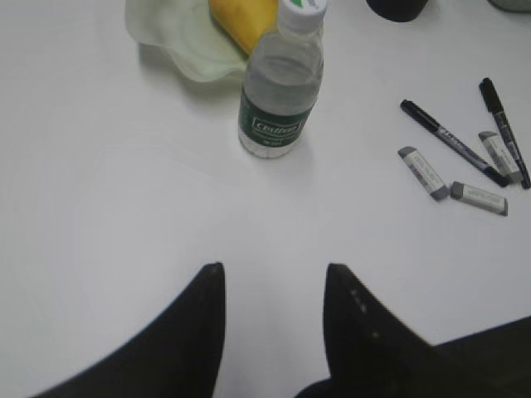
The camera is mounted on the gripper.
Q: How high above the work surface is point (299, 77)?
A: 0.115 metres
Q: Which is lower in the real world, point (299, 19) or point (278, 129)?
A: Point (278, 129)
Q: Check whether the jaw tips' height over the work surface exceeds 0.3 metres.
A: Nope
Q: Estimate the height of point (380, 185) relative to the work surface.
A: 0.000 metres
